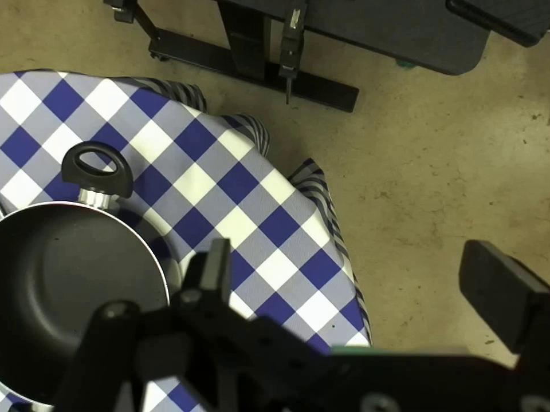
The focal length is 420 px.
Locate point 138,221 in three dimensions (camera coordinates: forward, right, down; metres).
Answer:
(0.528, -0.173, 0.019)

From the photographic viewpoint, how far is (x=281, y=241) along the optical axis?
57.1 centimetres

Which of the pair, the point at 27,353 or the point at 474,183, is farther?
the point at 474,183

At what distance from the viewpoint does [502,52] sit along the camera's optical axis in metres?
1.239

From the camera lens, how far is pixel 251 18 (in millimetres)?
705

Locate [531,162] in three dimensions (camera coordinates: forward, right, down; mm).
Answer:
(1278, 767, -129)

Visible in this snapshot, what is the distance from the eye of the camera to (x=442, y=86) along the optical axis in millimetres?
1247

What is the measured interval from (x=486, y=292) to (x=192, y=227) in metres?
0.461

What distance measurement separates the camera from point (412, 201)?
4.212 feet

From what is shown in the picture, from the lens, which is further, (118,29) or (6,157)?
(118,29)

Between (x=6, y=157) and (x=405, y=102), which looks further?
(x=405, y=102)

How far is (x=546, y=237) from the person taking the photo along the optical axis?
4.279 feet

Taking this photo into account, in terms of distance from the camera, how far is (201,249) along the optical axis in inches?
22.50

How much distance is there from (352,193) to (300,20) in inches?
36.34

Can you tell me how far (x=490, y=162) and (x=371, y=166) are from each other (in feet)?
1.160

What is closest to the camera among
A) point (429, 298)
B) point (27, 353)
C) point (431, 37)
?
point (431, 37)

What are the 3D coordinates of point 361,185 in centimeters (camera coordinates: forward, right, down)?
(127.6, 26.1, -6.3)

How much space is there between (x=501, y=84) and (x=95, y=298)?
123.1cm

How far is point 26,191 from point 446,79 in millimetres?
1137

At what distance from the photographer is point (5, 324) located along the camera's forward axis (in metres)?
0.529

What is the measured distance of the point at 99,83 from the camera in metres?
0.550

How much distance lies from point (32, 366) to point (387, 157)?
104.3cm

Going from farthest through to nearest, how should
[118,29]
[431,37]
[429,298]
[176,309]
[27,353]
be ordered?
[429,298] > [118,29] > [27,353] > [431,37] > [176,309]
